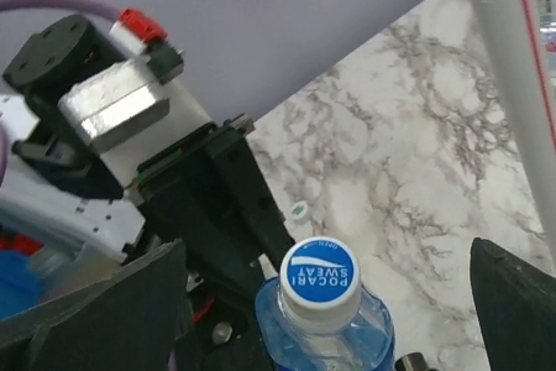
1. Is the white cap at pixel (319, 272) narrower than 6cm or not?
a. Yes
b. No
a
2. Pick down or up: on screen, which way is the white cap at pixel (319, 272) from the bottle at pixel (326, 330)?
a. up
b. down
a
